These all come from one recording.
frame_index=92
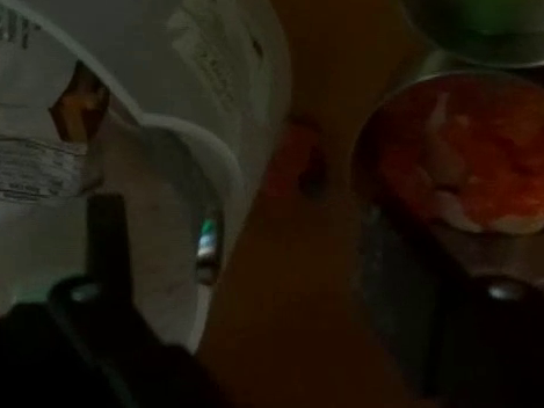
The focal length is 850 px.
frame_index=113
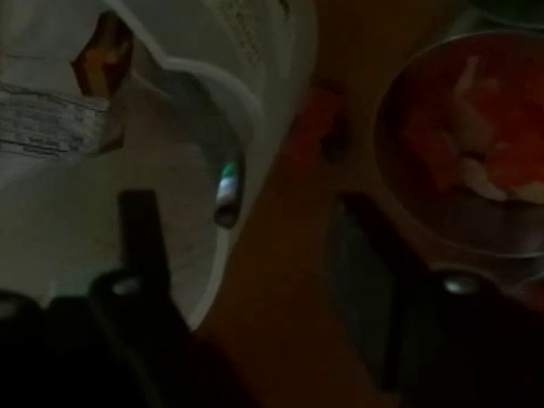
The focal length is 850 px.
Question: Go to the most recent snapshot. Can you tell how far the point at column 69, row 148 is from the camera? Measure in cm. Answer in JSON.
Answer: {"answer_cm": 27.0}

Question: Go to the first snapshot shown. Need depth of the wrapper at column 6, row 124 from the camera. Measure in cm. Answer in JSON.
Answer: {"answer_cm": 25.4}

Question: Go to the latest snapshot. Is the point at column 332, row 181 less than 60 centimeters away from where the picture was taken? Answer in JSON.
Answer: {"answer": true}

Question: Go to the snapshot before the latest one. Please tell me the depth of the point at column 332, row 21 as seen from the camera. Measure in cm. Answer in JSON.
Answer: {"answer_cm": 28.8}

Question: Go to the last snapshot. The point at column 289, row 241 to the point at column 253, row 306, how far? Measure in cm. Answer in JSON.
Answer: {"answer_cm": 4.1}

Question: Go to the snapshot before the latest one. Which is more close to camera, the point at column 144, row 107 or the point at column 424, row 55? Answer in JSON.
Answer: {"answer": "point at column 144, row 107"}

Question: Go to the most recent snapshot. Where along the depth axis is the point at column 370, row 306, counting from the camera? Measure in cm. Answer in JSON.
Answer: {"answer_cm": 15.5}

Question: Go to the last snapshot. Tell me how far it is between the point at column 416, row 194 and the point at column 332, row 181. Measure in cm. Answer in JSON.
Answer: {"answer_cm": 4.5}

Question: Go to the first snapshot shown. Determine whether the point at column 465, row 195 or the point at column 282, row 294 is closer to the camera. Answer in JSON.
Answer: {"answer": "point at column 465, row 195"}

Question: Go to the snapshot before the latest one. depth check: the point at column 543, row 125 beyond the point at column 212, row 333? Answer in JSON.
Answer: {"answer": false}

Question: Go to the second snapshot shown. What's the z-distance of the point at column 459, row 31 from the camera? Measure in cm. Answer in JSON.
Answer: {"answer_cm": 26.4}

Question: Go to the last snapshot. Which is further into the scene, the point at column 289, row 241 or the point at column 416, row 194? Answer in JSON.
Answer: {"answer": "point at column 289, row 241"}

